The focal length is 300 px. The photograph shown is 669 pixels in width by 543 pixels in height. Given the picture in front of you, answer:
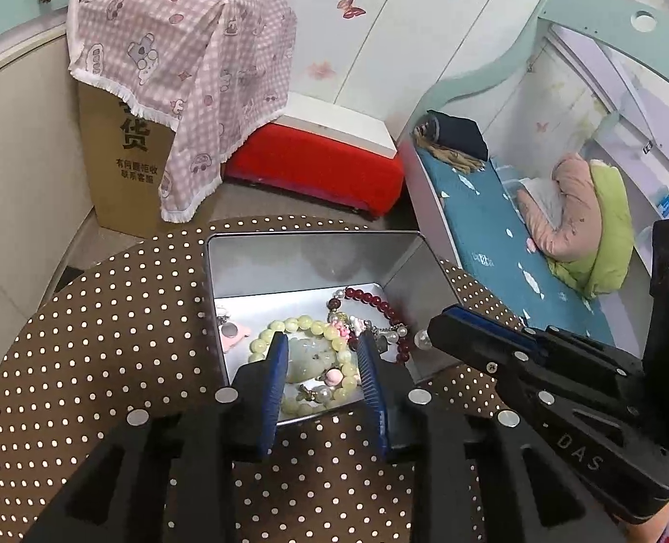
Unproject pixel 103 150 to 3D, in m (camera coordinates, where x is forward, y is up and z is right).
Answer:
(0.649, 0.366, -0.696)

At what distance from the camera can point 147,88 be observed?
46.1 centimetres

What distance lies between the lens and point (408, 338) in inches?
8.72

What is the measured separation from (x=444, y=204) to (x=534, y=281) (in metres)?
0.48

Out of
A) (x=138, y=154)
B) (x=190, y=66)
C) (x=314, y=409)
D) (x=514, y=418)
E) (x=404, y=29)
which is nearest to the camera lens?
(x=514, y=418)

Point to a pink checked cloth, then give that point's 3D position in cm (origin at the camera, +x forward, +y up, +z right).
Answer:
(179,62), at (45.3, 44.1, -32.3)

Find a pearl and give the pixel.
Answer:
(422, 339)

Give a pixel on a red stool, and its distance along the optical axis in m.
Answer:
(314, 168), 1.204 m

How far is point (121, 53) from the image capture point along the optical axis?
0.42 metres

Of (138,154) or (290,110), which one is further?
(290,110)

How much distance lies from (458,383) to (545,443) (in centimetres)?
18.4

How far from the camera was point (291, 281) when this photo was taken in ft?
0.65

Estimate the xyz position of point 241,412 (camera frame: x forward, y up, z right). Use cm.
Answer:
(7.3, -3.9, -2.5)

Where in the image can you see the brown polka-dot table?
(107,328)

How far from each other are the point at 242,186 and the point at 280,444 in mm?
1298

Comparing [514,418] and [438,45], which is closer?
[514,418]

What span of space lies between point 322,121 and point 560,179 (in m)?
1.20

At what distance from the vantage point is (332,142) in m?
1.12

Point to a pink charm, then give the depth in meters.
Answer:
(230,333), 0.175 meters

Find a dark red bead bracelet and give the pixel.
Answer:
[372, 301]

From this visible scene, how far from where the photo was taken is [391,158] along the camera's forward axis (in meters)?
1.21

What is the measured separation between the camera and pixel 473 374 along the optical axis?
0.773 feet

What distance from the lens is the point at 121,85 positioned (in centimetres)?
47.2
